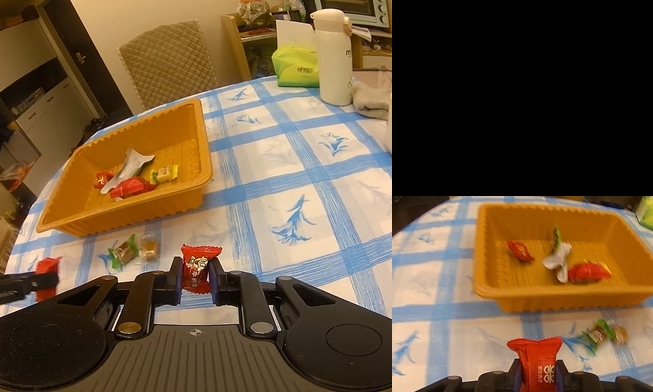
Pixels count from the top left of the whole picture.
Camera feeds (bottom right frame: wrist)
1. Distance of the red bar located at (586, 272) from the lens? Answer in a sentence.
Looking through the camera, the red bar located at (586, 272) is about 10.3 in away.
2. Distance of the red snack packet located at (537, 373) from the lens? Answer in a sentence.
Looking through the camera, the red snack packet located at (537, 373) is about 5.4 in away.
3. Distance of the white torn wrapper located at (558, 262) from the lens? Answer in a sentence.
Looking through the camera, the white torn wrapper located at (558, 262) is about 11.3 in away.
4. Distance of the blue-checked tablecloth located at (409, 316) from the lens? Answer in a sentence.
Looking through the camera, the blue-checked tablecloth located at (409, 316) is about 9.0 in away.
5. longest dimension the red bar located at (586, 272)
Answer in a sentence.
The true length of the red bar located at (586, 272), not its pixel size, is 2.3 in.
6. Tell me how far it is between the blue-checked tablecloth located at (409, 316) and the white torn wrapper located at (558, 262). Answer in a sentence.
The estimated distance from the white torn wrapper located at (558, 262) to the blue-checked tablecloth located at (409, 316) is 8.8 in.
